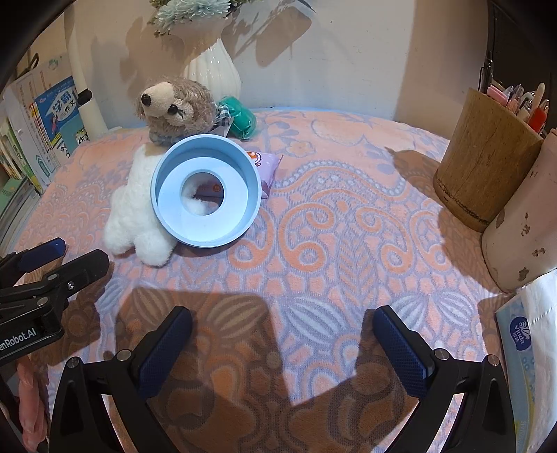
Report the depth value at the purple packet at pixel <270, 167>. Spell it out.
Fifteen centimetres.
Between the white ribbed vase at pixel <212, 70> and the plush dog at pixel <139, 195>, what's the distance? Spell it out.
Twenty-one centimetres.
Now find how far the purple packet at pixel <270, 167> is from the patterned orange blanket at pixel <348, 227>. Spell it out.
Seven centimetres.
